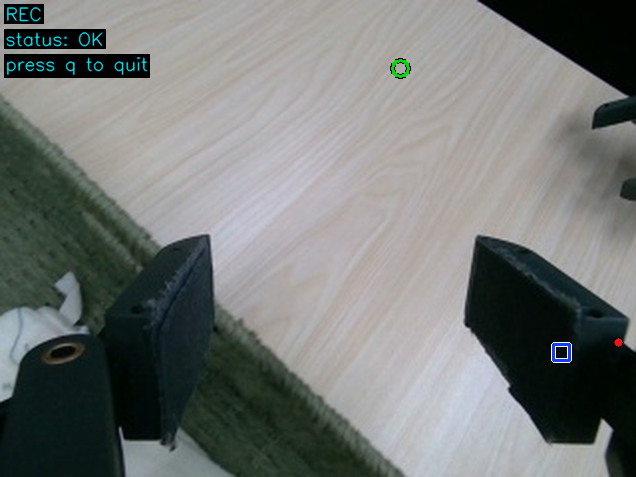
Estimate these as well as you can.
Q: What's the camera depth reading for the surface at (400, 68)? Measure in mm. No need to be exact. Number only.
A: 425
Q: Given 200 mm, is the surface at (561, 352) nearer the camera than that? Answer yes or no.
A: Yes
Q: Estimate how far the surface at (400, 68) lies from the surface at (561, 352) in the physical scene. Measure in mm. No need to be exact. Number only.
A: 401
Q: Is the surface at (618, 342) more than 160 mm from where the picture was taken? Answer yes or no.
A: No
